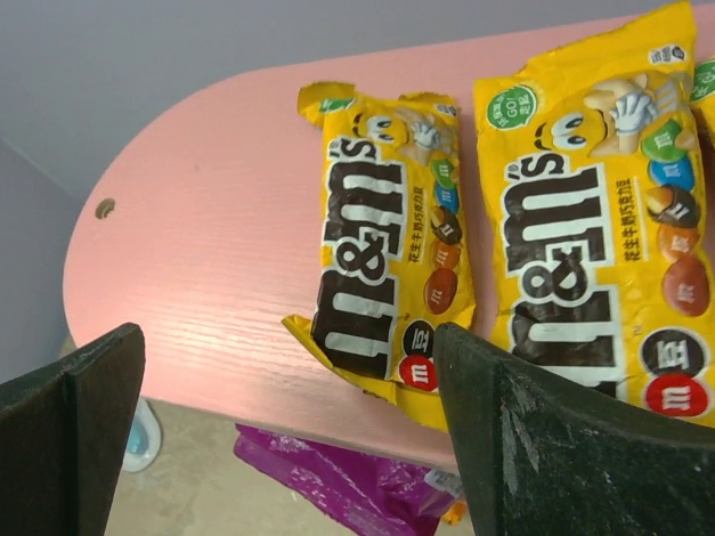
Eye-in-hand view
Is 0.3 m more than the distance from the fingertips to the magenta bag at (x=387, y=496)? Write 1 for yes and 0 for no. 1
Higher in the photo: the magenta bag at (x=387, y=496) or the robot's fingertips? The robot's fingertips are higher in the photo.
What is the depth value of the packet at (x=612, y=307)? 0.124 m, roughly.
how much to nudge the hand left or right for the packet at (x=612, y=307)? About 0.082 m right, I think.
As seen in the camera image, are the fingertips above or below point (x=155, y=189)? In the camera image, the fingertips are below point (x=155, y=189).
